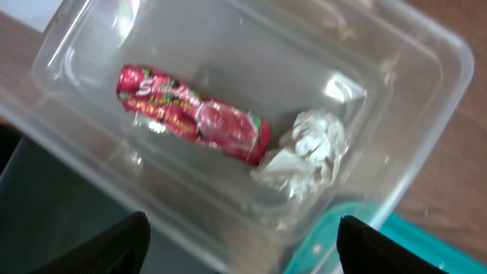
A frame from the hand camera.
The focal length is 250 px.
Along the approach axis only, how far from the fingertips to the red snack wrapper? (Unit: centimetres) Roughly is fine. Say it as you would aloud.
Thirteen centimetres.
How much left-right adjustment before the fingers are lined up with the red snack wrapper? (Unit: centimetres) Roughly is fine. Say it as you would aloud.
Four centimetres to the left.
